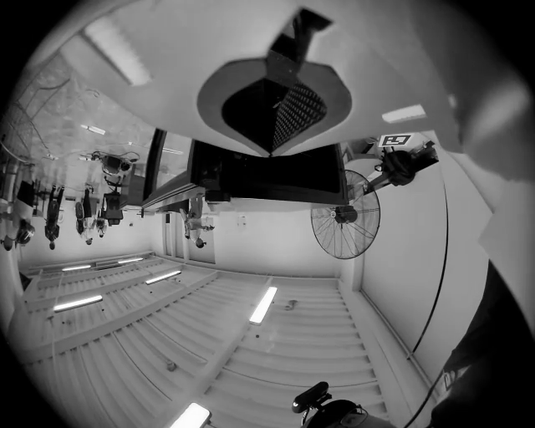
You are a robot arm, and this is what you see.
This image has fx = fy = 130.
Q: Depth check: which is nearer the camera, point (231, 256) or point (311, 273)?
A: Point (311, 273).
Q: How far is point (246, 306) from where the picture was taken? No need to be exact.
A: 2.6 metres.
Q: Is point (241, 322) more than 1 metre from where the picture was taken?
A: Yes.
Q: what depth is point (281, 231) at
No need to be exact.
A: 3.9 metres.
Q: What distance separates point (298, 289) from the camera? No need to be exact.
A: 3.3 metres.
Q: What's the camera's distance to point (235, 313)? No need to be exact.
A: 2.3 metres.
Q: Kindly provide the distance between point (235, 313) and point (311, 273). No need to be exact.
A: 2.5 metres.
